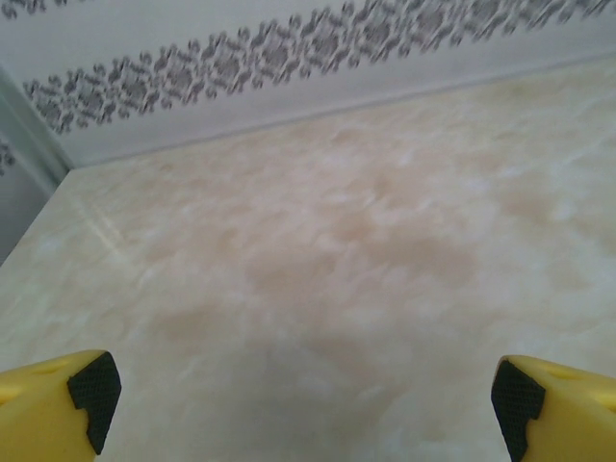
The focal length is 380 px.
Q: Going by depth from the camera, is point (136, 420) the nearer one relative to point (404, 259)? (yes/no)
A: yes
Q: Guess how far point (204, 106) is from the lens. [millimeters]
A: 483
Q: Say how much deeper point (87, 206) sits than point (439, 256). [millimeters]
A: 153
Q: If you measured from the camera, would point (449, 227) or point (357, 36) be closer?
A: point (449, 227)
